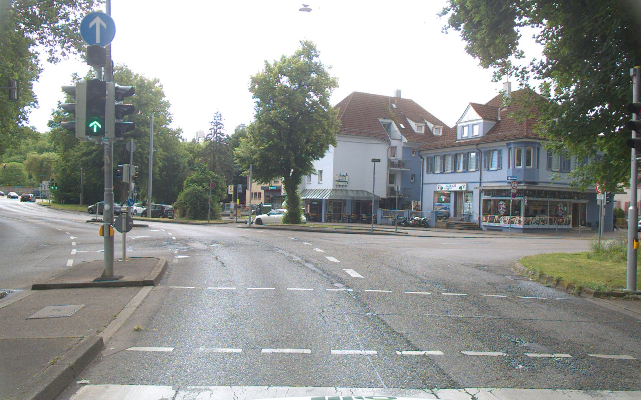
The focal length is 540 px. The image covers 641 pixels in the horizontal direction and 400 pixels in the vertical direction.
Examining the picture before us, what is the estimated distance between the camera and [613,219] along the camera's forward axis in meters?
48.2

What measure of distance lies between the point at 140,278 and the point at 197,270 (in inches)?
90.6

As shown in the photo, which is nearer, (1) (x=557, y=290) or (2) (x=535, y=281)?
(1) (x=557, y=290)

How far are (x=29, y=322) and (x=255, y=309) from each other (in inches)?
112

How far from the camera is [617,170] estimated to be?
13.5 m

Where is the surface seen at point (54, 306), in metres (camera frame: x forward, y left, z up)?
(7.67, 3.86, -1.49)

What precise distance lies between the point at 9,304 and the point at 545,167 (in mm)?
42546

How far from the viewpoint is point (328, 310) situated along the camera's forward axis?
782 centimetres

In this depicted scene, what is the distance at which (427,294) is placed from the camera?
9443mm

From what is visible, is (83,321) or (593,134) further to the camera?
(593,134)

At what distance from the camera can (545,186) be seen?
4381cm

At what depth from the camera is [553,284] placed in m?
11.4

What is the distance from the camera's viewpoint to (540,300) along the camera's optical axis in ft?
30.6

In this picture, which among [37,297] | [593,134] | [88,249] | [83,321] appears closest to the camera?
[83,321]

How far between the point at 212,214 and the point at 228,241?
23.5m

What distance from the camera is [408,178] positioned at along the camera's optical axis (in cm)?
6046

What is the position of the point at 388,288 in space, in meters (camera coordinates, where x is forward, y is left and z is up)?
(9.98, -1.16, -1.62)

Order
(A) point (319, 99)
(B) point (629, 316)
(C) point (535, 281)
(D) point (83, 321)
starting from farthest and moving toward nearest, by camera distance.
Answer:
(A) point (319, 99), (C) point (535, 281), (B) point (629, 316), (D) point (83, 321)

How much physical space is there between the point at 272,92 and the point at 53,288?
26894mm

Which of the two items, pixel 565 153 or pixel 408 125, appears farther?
pixel 408 125

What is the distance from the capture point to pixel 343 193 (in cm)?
5621

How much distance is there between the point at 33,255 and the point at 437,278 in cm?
1101

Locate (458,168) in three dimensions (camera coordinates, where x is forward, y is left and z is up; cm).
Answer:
(5008, -1234, 250)
